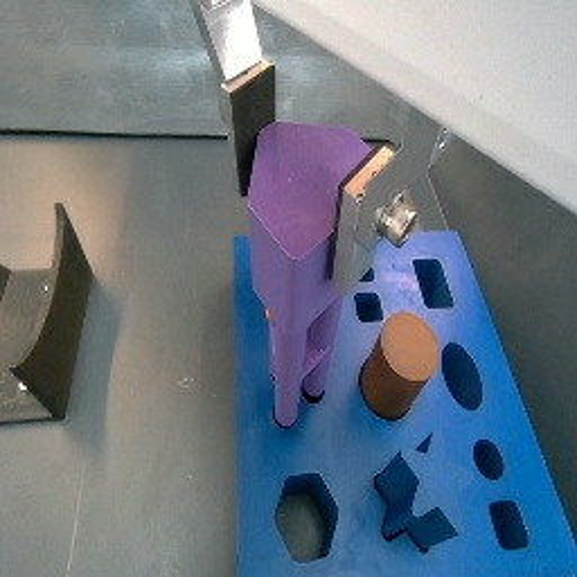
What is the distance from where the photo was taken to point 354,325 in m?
0.303

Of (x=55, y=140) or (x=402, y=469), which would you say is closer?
(x=402, y=469)

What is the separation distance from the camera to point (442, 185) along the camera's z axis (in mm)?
451

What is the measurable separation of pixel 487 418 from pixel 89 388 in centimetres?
33.7

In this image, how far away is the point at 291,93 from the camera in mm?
475

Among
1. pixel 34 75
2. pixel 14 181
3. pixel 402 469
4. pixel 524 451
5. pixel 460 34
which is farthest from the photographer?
pixel 34 75

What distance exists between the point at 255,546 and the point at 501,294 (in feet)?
1.001

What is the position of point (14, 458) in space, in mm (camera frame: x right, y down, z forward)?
(-216, 103, 282)

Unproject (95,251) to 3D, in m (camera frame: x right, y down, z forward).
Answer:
(-0.202, -0.030, 0.378)

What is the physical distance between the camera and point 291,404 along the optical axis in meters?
0.225

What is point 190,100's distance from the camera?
18.20 inches

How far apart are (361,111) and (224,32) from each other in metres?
0.406

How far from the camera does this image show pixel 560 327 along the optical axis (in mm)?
304

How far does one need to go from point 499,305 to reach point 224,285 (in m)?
0.288

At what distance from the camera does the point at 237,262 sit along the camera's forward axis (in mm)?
322

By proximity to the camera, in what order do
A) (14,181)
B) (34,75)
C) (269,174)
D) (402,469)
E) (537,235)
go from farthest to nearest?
1. (34,75)
2. (14,181)
3. (537,235)
4. (402,469)
5. (269,174)

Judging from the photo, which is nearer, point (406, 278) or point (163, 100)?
point (406, 278)

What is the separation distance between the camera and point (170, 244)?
1.283 ft

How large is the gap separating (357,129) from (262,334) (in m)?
0.304

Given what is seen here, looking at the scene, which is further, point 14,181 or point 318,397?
point 14,181

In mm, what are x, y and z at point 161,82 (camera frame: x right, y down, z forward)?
(-158, -202, 456)

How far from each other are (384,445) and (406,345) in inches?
2.42

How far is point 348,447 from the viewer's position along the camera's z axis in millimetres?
257
